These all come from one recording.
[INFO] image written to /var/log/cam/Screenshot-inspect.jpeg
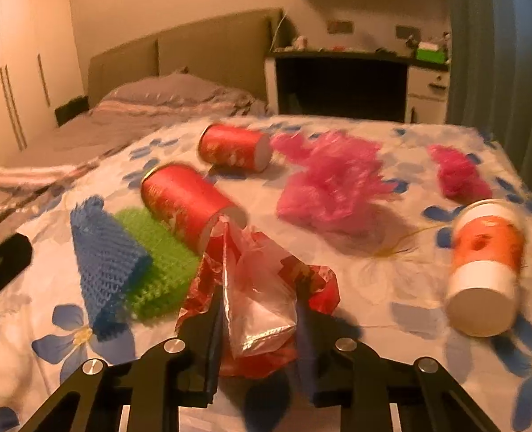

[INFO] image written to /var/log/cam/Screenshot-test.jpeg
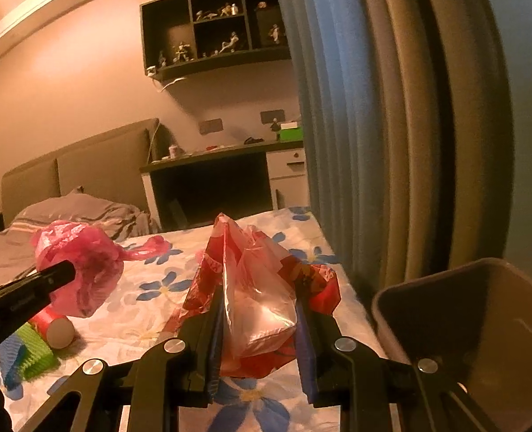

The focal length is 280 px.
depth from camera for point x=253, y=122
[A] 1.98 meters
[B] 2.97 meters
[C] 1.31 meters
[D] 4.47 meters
[A]
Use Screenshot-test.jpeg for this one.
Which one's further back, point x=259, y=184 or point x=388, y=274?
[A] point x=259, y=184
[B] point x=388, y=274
[A]
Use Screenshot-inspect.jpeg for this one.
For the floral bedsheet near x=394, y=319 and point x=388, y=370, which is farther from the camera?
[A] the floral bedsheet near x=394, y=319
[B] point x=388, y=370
[A]
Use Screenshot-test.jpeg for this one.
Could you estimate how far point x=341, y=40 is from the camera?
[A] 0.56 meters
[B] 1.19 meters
[A]
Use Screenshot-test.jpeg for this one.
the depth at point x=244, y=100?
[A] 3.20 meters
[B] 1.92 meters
[B]
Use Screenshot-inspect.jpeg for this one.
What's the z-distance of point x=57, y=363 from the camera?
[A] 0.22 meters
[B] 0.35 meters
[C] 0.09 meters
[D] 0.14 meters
[D]
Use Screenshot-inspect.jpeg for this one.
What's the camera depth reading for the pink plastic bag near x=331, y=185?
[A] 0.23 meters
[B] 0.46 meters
[A]
